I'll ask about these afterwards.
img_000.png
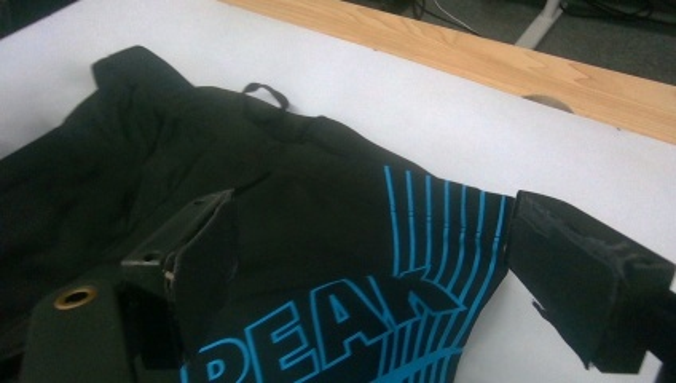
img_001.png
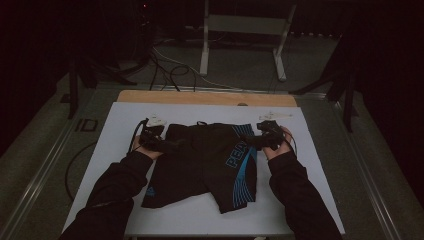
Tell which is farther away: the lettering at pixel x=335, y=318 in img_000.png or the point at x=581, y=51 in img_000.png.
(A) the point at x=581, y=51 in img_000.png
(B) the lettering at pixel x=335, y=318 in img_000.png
A
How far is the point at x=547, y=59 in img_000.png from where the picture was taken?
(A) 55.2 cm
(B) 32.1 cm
B
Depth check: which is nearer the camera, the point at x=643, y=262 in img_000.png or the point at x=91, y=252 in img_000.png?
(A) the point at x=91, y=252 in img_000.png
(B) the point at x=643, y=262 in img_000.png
B
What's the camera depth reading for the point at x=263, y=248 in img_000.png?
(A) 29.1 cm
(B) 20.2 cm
B
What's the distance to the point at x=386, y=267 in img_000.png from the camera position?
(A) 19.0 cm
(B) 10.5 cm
A
